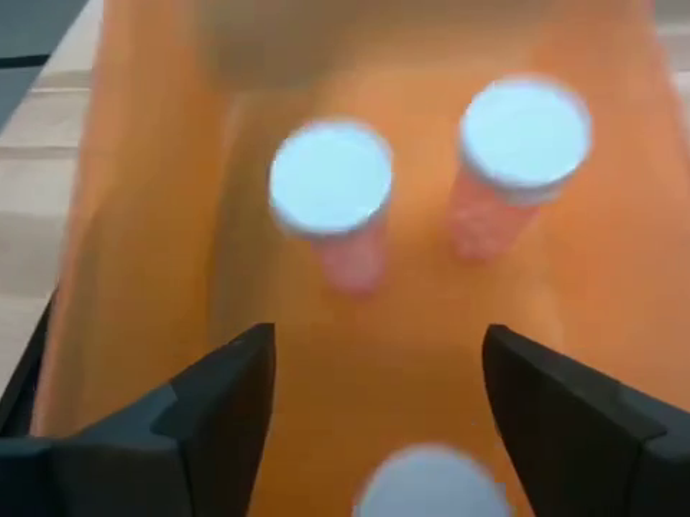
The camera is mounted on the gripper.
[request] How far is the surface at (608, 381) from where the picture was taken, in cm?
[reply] I'd estimate 8 centimeters.
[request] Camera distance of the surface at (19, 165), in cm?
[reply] About 25 centimeters from the camera.
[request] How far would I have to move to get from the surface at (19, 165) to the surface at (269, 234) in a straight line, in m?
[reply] They're about 0.16 meters apart.
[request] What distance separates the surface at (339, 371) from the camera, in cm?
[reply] Somewhere near 16 centimeters.
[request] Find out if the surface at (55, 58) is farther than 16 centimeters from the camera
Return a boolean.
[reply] true
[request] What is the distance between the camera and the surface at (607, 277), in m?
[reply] It's about 0.16 meters away.
